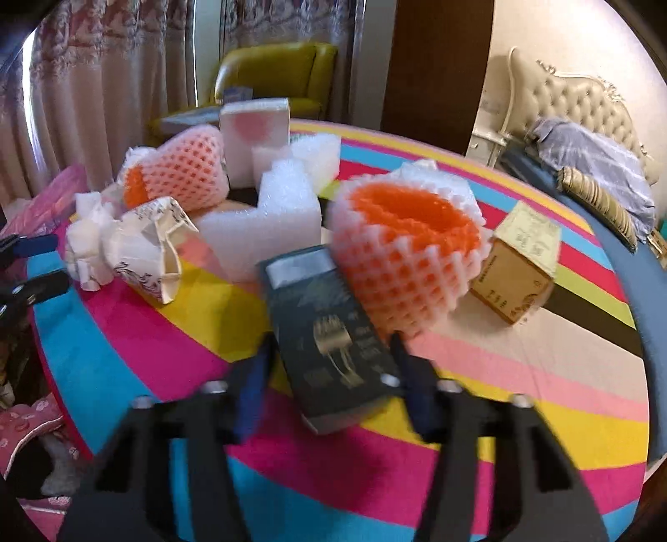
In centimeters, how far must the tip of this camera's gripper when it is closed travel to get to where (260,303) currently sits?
5.8

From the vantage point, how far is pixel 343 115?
152.8 cm

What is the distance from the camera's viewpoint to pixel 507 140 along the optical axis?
1.300 m

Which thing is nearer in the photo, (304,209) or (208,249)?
(304,209)

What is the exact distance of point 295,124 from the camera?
45.7cm

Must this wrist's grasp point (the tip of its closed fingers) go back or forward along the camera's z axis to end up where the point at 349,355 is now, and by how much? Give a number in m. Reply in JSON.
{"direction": "back", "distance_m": 0.036}

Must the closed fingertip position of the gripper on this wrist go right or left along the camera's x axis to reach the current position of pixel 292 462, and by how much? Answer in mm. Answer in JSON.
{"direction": "left", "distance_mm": 20}

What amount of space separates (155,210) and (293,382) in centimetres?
14.8

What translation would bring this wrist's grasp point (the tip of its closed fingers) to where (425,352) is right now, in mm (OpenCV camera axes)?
(53, 10, 11)

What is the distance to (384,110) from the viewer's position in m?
0.624

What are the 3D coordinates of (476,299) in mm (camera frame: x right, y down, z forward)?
(105, 19, 168)

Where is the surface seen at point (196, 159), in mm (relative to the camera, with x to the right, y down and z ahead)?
(-113, -95, 177)

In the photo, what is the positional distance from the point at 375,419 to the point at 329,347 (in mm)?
53

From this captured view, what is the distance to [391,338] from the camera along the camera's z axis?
0.375 feet

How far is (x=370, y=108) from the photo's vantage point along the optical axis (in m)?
1.316

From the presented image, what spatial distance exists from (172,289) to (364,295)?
0.403ft

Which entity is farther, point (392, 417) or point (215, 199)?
point (215, 199)

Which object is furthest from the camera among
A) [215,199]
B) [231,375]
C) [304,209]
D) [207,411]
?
[215,199]

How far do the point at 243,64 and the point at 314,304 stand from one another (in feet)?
5.894

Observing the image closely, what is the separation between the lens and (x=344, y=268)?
11.8 centimetres

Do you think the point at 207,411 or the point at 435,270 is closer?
the point at 207,411

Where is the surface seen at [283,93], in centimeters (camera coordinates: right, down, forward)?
(-29.5, -108.0, 123.9)

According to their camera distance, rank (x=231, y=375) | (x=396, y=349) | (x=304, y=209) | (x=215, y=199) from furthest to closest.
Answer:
(x=215, y=199) → (x=304, y=209) → (x=396, y=349) → (x=231, y=375)

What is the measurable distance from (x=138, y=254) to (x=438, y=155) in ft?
1.419

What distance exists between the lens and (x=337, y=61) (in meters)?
1.233

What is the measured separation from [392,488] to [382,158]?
36.7 centimetres

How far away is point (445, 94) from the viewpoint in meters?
0.533
